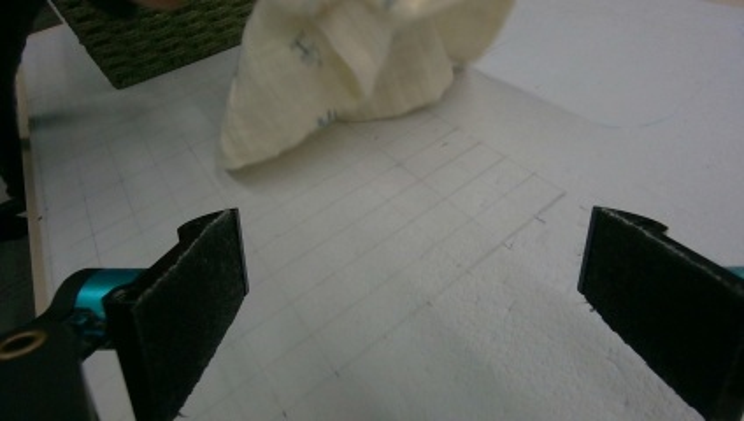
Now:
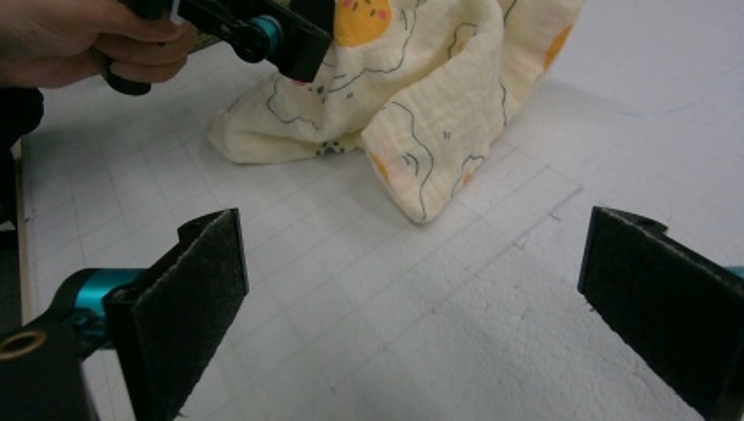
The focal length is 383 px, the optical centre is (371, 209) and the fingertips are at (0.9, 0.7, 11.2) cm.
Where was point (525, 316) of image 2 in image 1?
[512, 308]
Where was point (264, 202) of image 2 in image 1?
[269, 203]
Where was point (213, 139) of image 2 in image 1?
[220, 144]
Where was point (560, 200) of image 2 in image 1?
[545, 205]
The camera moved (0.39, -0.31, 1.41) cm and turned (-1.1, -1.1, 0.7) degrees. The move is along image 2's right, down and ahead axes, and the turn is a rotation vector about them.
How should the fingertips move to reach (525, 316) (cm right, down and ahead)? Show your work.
In image 1: (512, 308)
Lens distortion: small
Corrected for the turn = (512, 308) rotated by (1.1, 1.1, -0.7) degrees = (521, 299)
Disparity in y = 299 − 316 = -17 px
Pixels from centre = 299 − 209 = 90 px
Depth = (focal length × move down − pixels from centre × move ahead) / disparity = (383 × (-0.31) − 90 × 1.41) / (-17) = (-118.73 − 126.9) / (-17) = -245.63 / (-17) = 14.4 cm
Right of the camera = (x − centre x) × depth / focal length = (525 − 371) × 14.4 / 383 = 5.8 cm
Down from the camera = (y − centre y) × depth / focal length = (316 − 209) × 14.4 / 383 = 4.0 cm
Offset = (right, down, depth) − fingertips = (5.8, 4.0, 14.4) − (0.9, 0.7, 11.2) = (4.9, 3.3, 3.2) cm
If I closed now, would that point be between the fingertips? no
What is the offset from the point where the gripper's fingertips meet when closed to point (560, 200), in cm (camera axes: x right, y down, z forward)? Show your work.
In image 1: (545, 205)
Lens distortion: small
Corrected for the turn = (545, 205) rotated by (1.1, 1.1, -0.7) degrees = (554, 195)
Disparity in x = 554 − 560 = -6 px, too small to triangulate
Estimated depth ≈ 17.6 cm
Right of the camera = (x − centre x) × depth / focal length = (560 − 371) × 17.6 / 383 = 8.7 cm
Down from the camera = (y − centre y) × depth / focal length = (200 − 209) × 17.6 / 383 = -0.4 cm
Offset = (right, down, depth) − fingertips = (8.7, -0.4, 17.6) − (0.9, 0.7, 11.2) = (7.8, -1.1, 6.4) cm
If I closed now, would that point be between the fingertips? no
